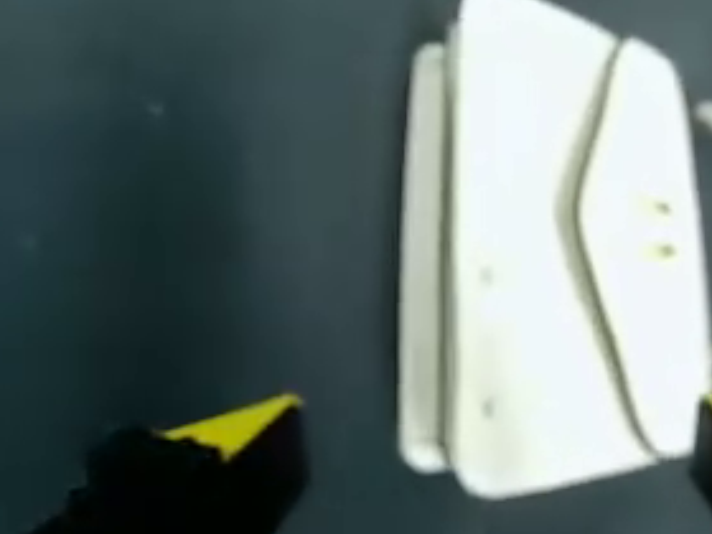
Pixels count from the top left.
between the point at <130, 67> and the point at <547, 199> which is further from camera The point at <130, 67>
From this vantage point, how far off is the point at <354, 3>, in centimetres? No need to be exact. 26 centimetres
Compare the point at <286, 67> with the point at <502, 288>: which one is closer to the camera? The point at <502, 288>
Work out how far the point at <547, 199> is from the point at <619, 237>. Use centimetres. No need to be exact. 3 centimetres
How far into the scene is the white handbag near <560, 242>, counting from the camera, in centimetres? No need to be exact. 19 centimetres
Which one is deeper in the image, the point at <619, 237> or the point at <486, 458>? The point at <619, 237>
